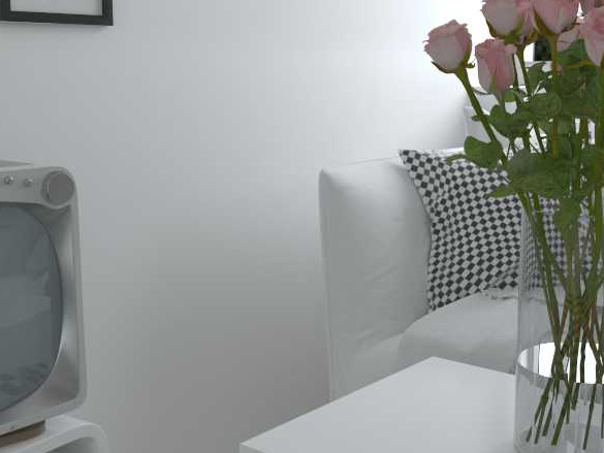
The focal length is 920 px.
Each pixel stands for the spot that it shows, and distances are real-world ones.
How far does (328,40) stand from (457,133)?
0.68 meters

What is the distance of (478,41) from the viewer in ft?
9.20

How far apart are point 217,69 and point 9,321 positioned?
91cm

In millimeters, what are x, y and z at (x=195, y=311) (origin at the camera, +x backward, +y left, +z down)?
(-2019, 232, 185)

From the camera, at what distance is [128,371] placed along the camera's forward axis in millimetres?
1894

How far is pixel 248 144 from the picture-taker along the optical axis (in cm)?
209

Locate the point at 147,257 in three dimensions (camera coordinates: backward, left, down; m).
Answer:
(-1.90, 0.32, 0.06)

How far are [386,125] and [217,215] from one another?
2.17 feet

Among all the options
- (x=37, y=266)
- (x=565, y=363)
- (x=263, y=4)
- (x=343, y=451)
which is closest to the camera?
(x=565, y=363)

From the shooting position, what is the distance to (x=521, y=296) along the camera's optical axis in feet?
3.54

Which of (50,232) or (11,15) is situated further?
(11,15)

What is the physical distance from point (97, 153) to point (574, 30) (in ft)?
3.18

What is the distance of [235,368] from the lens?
2.14 m

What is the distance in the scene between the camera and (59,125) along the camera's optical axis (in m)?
1.71

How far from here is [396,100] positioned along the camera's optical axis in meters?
2.51

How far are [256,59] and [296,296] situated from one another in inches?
23.4

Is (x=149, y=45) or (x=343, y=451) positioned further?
(x=149, y=45)

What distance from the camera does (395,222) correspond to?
202 centimetres

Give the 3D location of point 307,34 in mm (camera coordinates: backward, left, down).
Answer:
(-2196, -13, -461)

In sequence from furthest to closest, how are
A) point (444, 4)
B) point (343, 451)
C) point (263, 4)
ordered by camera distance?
point (444, 4)
point (263, 4)
point (343, 451)

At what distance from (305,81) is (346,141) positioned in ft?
0.74

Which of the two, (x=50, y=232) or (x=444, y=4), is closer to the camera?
(x=50, y=232)

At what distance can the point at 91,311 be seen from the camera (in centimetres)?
181
